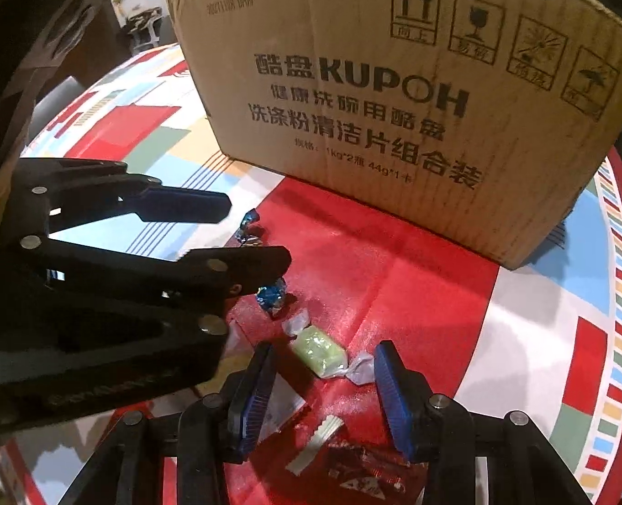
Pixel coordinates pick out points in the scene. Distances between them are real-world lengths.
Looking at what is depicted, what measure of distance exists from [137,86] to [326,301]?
0.60 m

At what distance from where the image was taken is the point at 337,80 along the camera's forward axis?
11.0 cm

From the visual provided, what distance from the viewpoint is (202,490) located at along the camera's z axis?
41mm

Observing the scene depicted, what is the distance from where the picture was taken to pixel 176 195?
12.6cm

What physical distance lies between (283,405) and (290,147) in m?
0.15

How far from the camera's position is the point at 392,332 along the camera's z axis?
0.444 feet

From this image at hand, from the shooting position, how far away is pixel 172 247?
18.3 centimetres

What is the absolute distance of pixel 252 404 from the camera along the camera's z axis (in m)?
0.08

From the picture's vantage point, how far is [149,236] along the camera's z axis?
0.19m

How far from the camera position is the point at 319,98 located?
4.88 inches

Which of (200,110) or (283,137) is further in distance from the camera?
(200,110)

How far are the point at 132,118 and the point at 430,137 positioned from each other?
42.0 cm

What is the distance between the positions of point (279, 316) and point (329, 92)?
4.58 inches

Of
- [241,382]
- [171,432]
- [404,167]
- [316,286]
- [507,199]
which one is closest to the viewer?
[171,432]

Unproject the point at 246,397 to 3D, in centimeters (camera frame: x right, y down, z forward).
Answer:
(-2.0, 4.4, 7.6)

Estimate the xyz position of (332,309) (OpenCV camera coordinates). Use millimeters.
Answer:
(11, 30, 146)

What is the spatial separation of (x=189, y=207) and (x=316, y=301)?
8.3 centimetres

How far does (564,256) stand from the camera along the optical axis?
14.1 centimetres

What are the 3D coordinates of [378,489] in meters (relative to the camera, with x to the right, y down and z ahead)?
(0.026, 0.096, 0.082)

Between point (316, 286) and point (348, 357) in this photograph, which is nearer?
point (348, 357)

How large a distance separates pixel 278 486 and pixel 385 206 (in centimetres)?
16.6

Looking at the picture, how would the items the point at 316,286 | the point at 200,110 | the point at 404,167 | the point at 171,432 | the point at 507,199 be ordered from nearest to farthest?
1. the point at 171,432
2. the point at 507,199
3. the point at 404,167
4. the point at 316,286
5. the point at 200,110
